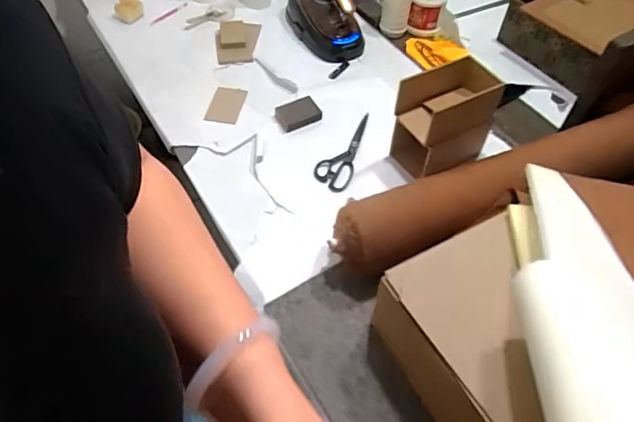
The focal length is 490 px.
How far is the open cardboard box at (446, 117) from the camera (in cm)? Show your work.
Edges: (449, 62), (448, 169)
True size across the line of sight ≈ 22.9 cm
Size in the image = √((449 − 448)² + (169 − 62)²) = 107 px
Distance from the camera = focal length × true size ÷ size in the image = 490 × 22.9 ÷ 107 = 104.9 cm
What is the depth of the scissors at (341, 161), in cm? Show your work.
Edges: (369, 116), (313, 174)
True size across the line of sight ≈ 18.1 cm
Size in the image = √((369 − 313)² + (174 − 116)²) = 81 px
Distance from the camera = focal length × true size ÷ size in the image = 490 × 18.1 ÷ 81 = 109.5 cm
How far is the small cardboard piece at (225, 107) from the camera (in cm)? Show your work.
Edges: (234, 88), (219, 123)
True size across the line of sight ≈ 9.3 cm
Size in the image = √((234 − 219)² + (123 − 88)²) = 38 px
Distance from the camera = focal length × true size ÷ size in the image = 490 × 9.3 ÷ 38 = 119.9 cm
